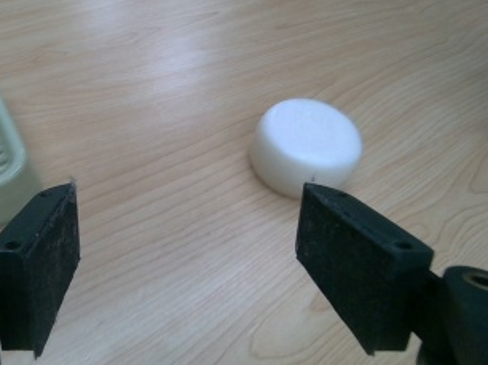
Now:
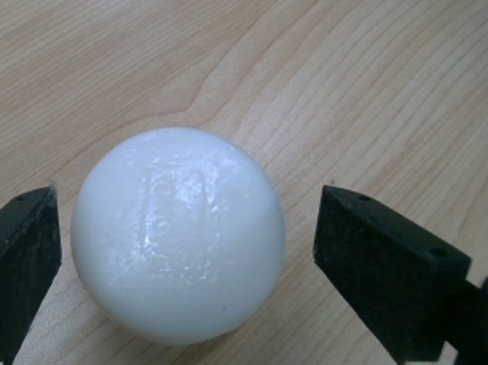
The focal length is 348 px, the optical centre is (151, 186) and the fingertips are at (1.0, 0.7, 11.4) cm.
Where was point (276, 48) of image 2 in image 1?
[345, 95]
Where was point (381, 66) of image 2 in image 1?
[404, 111]
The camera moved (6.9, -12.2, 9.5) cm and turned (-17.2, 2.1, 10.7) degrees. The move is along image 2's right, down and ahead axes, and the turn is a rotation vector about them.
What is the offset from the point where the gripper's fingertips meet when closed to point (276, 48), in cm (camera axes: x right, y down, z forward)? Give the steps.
Same point in image 1: (345, 95)
Lens distortion: small
Corrected for the turn = (345, 95) rotated by (17.2, -2.1, -10.7) degrees = (324, -67)
Shift in y = -67 − 48 = -115 px
Pixels from centre = -67 − 186 = -253 px
Depth = (focal length × move down − pixels from centre × move ahead) / shift = (348 × (-12.2) − (-253) × 9.5) / (-115) = (-4245.6 − (-2403.5)) / (-115) = -1842.1 / (-115) = 16.0 cm
Right of the camera = (x − centre x) × depth / focal length = (276 − 151) × 16.0 / 348 = 5.7 cm
Down from the camera = (y − centre y) × depth / focal length = (48 − 186) × 16.0 / 348 = -6.3 cm
From the fingertips = (right, down, depth) − fingertips = (5.7, -6.3, 16.0) − (1.0, 0.7, 11.4) = (4.7, -7.0, 4.6) cm
Would the fingertips close on that exact spot? no
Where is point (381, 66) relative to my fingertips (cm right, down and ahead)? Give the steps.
Same point in image 1: (404, 111)
Lens distortion: small
Corrected for the turn = (404, 111) rotated by (17.2, -2.1, -10.7) degrees = (389, -58)
Shift in y = -58 − 66 = -124 px
Pixels from centre = -58 − 186 = -244 px
Depth = (focal length × move down − pixels from centre × move ahead) / shift = (348 × (-12.2) − (-244) × 9.5) / (-124) = (-4245.6 − (-2318)) / (-124) = -1927.6 / (-124) = 15.5 cm
Right of the camera ≈ 10.4 cm
Down from the camera ≈ -5.5 cm
From the fingertips = (right, down, depth) − fingertips = (10.4, -5.5, 15.5) − (1.0, 0.7, 11.4) = (9.4, -6.2, 4.1) cm
Would the fingertips close on that exact spot? no
